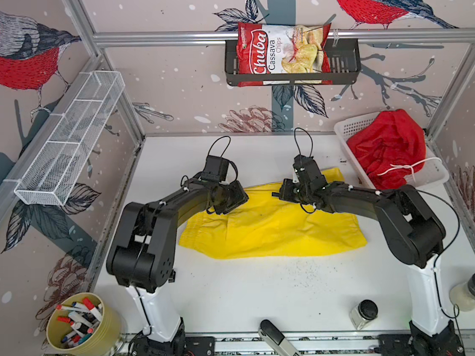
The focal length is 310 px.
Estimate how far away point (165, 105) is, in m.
1.190
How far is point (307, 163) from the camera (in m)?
0.823
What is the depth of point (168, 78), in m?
1.107
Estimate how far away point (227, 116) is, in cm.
124.0
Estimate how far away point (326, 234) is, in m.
0.938
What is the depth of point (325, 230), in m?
0.931
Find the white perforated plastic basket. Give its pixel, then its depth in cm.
(347, 126), 115.4 cm
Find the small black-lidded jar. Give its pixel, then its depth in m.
(360, 315), 0.717 m
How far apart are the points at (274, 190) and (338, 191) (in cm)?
34.9
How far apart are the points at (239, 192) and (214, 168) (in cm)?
12.0
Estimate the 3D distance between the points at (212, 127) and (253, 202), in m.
0.423
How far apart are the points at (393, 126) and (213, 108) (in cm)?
67.2
